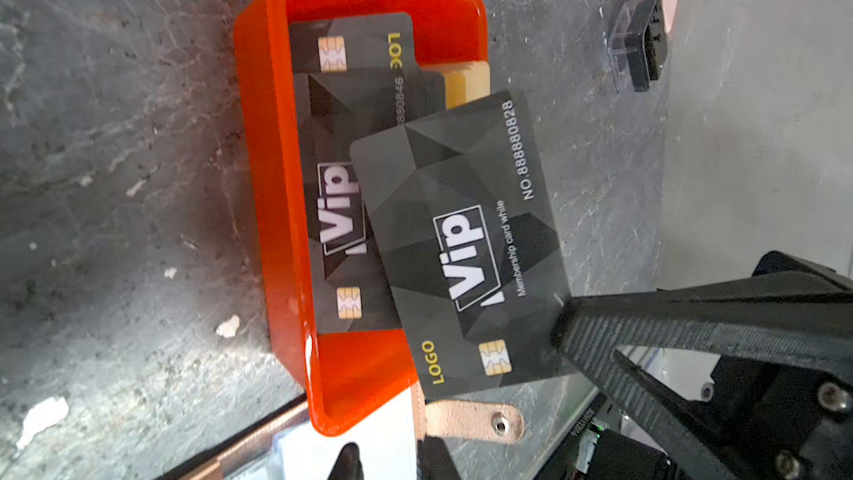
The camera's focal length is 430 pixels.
### What is the distance between the camera and the card at (452,170)?
Approximately 5.0 inches.

### What's the card at (452,170)'s width?
Approximately 2.1 inches.

